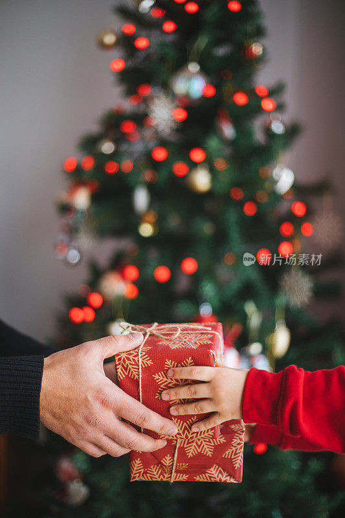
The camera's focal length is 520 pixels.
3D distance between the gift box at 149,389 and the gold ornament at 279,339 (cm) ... 44.7
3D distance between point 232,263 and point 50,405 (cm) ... 47.1
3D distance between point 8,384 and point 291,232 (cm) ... 61.0
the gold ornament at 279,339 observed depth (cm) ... 98.7
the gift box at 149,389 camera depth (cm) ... 60.5
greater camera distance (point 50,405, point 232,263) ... point 232,263
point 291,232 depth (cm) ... 101.1
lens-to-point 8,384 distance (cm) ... 64.2
